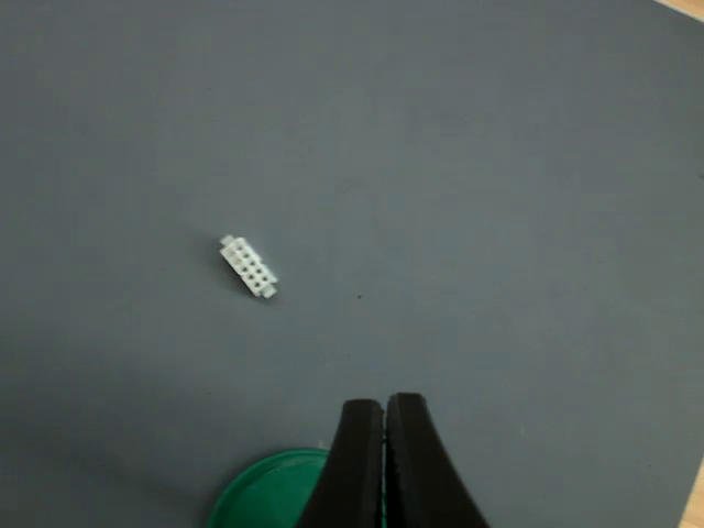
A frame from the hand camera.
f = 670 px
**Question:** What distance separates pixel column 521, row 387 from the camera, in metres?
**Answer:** 0.30

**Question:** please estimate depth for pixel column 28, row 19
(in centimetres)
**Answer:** 30

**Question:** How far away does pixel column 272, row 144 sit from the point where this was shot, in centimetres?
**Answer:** 30

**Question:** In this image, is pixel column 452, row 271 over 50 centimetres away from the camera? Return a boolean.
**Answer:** false

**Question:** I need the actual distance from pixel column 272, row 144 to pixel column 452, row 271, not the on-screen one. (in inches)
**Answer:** 4

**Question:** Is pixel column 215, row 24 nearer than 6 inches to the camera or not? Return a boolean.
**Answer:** false

